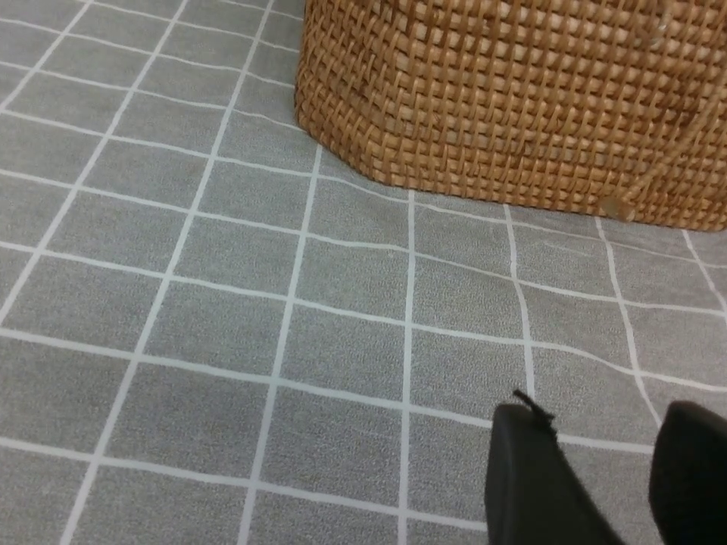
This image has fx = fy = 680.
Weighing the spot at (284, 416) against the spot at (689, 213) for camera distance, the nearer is the spot at (284, 416).
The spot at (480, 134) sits 31.6 centimeters from the camera.
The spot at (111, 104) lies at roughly 33.1 centimeters from the camera.
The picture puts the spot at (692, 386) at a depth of 28.3 centimeters.
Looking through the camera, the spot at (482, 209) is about 33.8 centimeters away.
